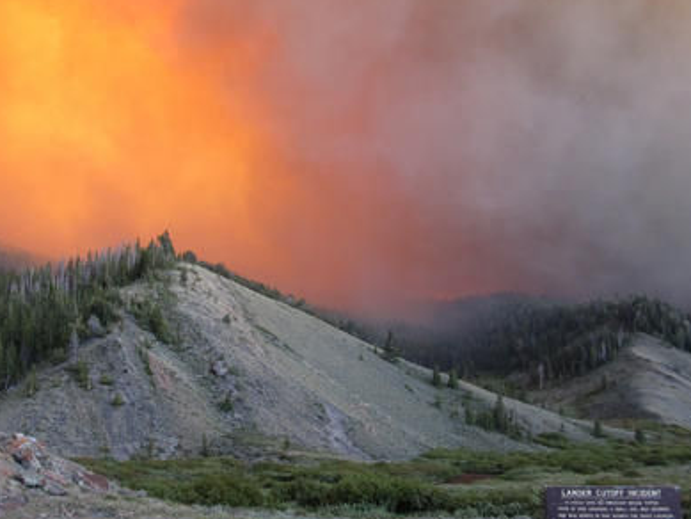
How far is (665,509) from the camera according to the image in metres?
21.4

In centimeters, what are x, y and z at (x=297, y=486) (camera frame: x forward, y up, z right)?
(4757, -1539, -334)

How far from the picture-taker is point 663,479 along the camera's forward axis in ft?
215

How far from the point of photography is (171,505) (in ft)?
119

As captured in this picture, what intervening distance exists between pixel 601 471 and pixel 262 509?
50.3 m

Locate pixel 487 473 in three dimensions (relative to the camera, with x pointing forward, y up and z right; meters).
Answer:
(79.74, -23.73, 15.35)

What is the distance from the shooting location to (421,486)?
4483 centimetres

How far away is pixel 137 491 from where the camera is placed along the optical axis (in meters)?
43.3

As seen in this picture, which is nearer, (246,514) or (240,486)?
(246,514)

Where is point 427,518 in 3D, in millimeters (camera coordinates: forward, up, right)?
(37801, -13672, 4175)

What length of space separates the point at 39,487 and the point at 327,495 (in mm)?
17063

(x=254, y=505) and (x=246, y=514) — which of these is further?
(x=254, y=505)

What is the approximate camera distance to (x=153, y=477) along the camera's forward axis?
195 ft

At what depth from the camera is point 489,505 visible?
40.4m

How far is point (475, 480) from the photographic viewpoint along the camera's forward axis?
229 feet

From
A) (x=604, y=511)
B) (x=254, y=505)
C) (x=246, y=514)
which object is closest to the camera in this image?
(x=604, y=511)

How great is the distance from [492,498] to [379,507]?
7.11 metres

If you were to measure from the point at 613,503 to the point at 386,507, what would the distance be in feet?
72.8

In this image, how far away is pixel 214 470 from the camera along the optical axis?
69983 mm

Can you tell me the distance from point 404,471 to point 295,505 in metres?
38.4

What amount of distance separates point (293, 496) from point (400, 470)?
36.7m

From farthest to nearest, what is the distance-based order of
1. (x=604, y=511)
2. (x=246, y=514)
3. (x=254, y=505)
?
(x=254, y=505)
(x=246, y=514)
(x=604, y=511)

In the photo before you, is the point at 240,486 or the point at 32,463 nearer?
the point at 32,463
